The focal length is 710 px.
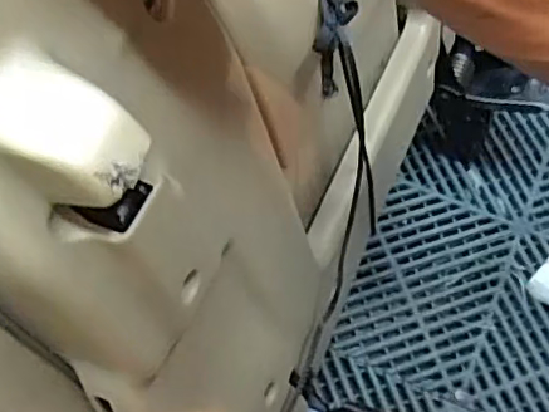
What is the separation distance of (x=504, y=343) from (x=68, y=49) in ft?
1.770

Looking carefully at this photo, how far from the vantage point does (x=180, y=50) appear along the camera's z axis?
0.955ft

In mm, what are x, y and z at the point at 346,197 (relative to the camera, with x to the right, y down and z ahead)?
(51, -6, 506)

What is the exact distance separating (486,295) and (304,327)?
0.281m

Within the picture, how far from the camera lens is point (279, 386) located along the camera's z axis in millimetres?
459

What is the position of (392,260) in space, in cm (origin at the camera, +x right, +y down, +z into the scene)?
(11.8, 5.5, 71.0)

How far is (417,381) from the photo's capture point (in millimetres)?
651

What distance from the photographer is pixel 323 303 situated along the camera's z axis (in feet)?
1.616

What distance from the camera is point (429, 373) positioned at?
65.4 centimetres

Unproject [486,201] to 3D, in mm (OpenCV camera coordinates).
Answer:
(223, -5, 740)

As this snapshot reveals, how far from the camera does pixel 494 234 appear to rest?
723 mm

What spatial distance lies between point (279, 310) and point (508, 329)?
321 mm

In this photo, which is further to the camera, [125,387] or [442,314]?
[442,314]

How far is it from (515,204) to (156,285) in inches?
21.38

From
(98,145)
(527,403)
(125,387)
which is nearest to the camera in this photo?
(98,145)

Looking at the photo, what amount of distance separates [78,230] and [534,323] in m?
0.539

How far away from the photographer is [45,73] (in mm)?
226

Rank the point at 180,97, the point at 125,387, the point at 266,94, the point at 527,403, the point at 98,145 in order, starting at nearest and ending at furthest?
the point at 98,145 → the point at 180,97 → the point at 125,387 → the point at 266,94 → the point at 527,403

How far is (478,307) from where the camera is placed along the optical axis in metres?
0.683

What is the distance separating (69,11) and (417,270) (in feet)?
1.716

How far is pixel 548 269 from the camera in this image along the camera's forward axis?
68.7 cm

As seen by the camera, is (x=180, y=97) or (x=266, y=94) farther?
(x=266, y=94)

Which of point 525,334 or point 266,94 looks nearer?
point 266,94
